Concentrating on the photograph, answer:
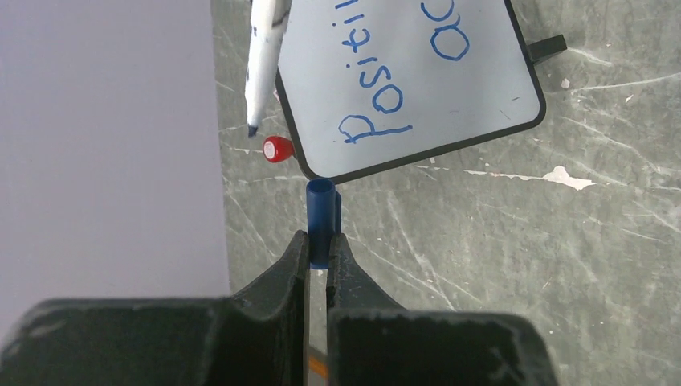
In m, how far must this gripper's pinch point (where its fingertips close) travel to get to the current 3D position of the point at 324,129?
0.122

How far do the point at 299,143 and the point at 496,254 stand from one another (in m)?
0.243

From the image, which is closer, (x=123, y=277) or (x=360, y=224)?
(x=360, y=224)

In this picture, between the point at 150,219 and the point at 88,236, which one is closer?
the point at 88,236

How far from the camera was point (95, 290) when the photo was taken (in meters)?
0.556

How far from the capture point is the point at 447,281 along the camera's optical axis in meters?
0.402

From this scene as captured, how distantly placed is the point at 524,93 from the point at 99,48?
0.577m

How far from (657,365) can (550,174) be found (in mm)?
179

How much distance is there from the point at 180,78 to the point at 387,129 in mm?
494

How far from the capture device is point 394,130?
0.261 m

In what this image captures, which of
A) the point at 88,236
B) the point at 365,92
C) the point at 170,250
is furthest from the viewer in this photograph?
the point at 170,250

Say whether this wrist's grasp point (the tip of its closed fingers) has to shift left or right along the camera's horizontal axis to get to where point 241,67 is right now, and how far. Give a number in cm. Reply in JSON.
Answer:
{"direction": "left", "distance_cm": 16.3}

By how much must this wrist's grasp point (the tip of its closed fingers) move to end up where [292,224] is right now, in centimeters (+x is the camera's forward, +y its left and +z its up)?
(41.9, 7.0, -3.1)

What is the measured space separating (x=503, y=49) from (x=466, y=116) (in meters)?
0.070

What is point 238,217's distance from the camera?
0.672m

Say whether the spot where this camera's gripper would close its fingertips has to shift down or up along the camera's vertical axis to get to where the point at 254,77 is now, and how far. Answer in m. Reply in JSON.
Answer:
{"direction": "up", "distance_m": 0.051}

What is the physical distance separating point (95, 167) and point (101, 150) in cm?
2.7

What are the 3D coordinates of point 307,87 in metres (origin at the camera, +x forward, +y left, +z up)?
(0.253, 0.023, 0.079)

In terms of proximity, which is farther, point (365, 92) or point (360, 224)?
point (360, 224)

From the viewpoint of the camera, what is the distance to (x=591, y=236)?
0.991 ft

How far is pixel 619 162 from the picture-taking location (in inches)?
11.06

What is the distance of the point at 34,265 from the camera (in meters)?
0.493

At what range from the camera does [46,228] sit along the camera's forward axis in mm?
496

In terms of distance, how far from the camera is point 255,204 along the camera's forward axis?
2.058 ft

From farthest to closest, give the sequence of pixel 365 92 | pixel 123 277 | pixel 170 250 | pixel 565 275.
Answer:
1. pixel 170 250
2. pixel 123 277
3. pixel 565 275
4. pixel 365 92

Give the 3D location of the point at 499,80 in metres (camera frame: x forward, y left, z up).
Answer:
(0.282, -0.131, 0.094)

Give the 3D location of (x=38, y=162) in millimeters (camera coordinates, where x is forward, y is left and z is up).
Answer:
(479, 422, 45)
